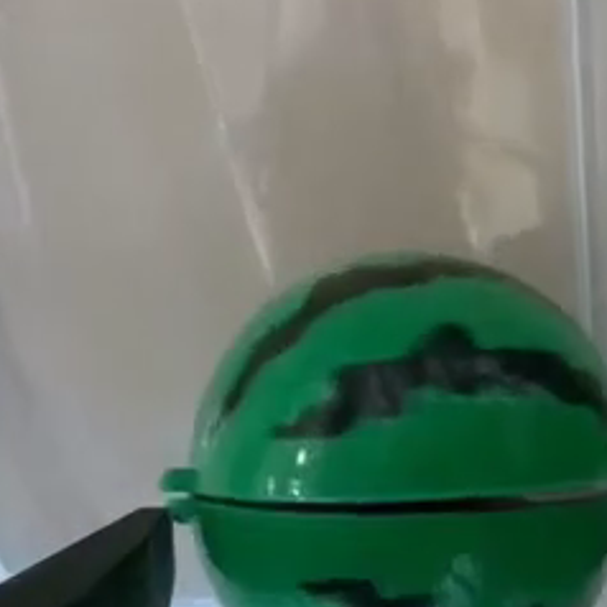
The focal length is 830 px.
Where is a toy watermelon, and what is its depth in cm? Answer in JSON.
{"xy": [399, 488], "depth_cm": 9.4}
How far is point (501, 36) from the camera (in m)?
0.133
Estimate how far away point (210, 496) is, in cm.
10.4
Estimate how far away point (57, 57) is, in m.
0.133
